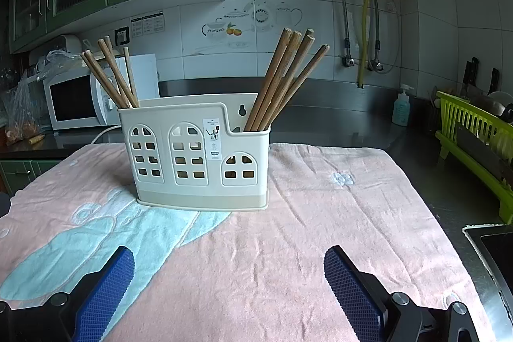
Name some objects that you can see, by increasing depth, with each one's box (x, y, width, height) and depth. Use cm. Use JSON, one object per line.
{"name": "wooden chopstick", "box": [258, 35, 56, 96], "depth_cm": 17.9}
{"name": "wooden chopstick", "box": [244, 27, 48, 104], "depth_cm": 18.2}
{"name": "wooden chopstick", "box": [250, 31, 52, 100], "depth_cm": 18.5}
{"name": "wooden chopstick", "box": [270, 44, 60, 79], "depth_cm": 21.1}
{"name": "wooden chopstick", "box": [81, 50, 49, 59], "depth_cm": 23.0}
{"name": "white plastic utensil holder", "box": [119, 94, 150, 117], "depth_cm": 29.5}
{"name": "soap dispenser bottle", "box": [392, 85, 21, 41], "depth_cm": 73.2}
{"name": "clear plastic bag", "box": [37, 50, 48, 30], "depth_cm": 74.1}
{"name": "white microwave oven", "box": [43, 54, 116, 76], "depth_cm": 79.2}

